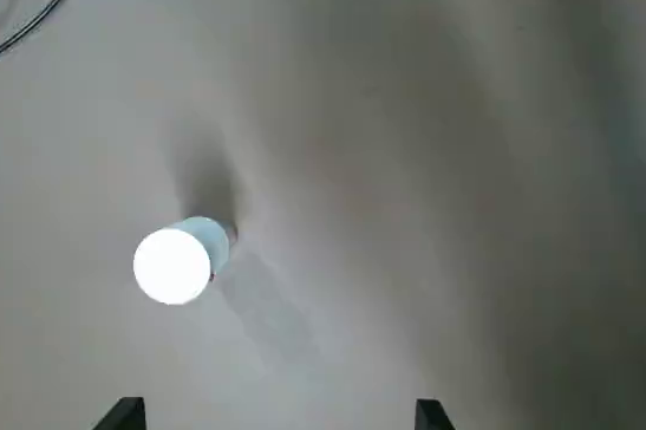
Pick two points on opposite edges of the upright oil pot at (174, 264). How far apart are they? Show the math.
True span: about 5.7 cm
Edges: (167, 227), (200, 293)
Span in the image = sqrt((200 - 167)^2 + (293 - 227)^2) = 74 px
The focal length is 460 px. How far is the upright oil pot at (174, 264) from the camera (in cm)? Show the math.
Distance = focal length * true span / span in the image = 460 * 5.7 / 74 = 35.4 cm
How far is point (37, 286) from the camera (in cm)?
52.5
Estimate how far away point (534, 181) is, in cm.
53.5
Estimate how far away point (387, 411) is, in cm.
57.4
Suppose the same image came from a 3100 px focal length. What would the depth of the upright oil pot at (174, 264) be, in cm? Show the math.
Distance = focal length * true span / span in the image = 3100 * 5.7 / 74 = 238.8 cm
